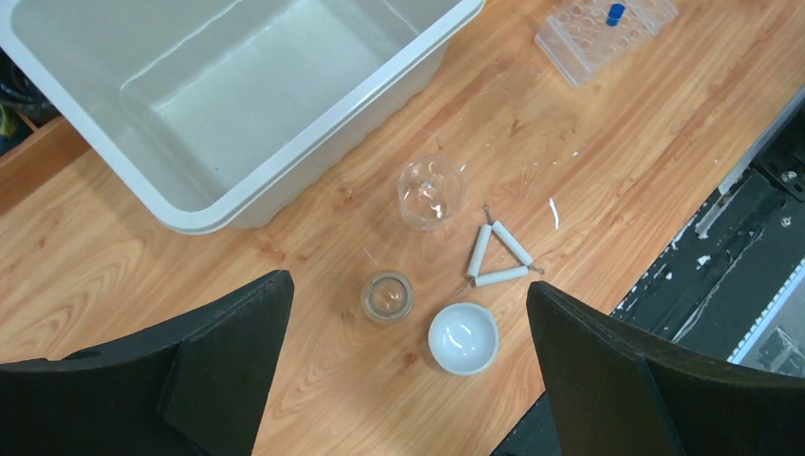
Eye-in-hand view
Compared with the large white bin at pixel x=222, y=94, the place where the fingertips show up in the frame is lower.
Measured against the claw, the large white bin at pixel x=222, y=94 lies left.
